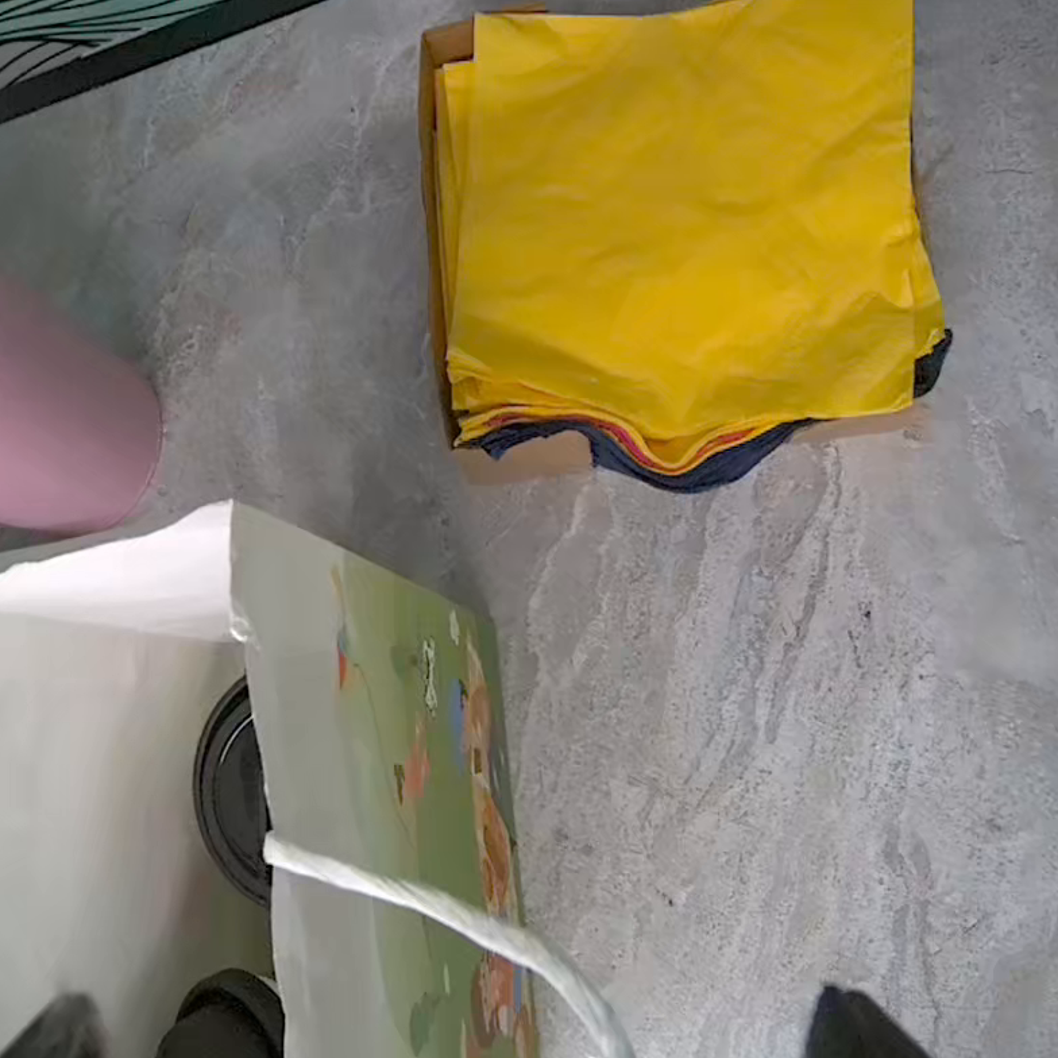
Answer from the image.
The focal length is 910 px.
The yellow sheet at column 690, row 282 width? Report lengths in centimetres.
20.3 centimetres

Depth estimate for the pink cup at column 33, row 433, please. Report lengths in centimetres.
41.5 centimetres

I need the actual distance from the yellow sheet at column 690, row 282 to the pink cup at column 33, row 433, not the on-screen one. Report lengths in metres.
0.305 metres

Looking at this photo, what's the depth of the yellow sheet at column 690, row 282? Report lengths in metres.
0.413 metres

